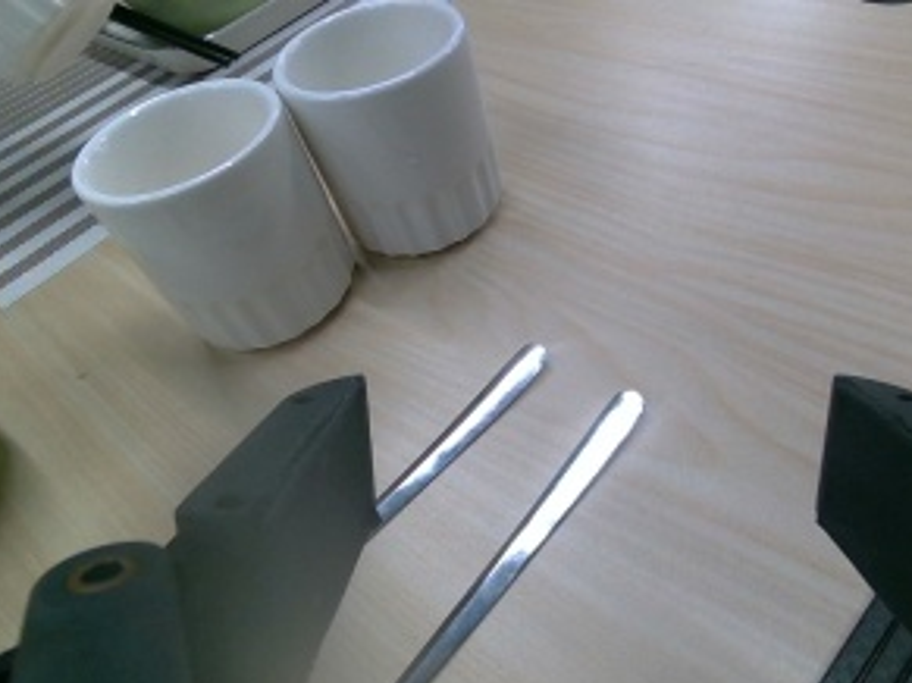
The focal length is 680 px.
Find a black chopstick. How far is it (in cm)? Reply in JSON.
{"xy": [214, 54], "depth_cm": 36.3}
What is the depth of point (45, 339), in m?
0.26
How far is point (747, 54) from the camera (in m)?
0.30
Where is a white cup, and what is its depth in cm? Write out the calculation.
Location: (424, 155)
Edge pixels: (321, 166), (477, 85)
Size in the image = √((477 - 321)² + (166 - 85)²) = 176 px
Actual size ≈ 5.6 cm
Depth = focal length · actual size / size in the image = 680 · 5.6 / 176 = 21.6 cm
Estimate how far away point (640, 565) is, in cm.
16.6
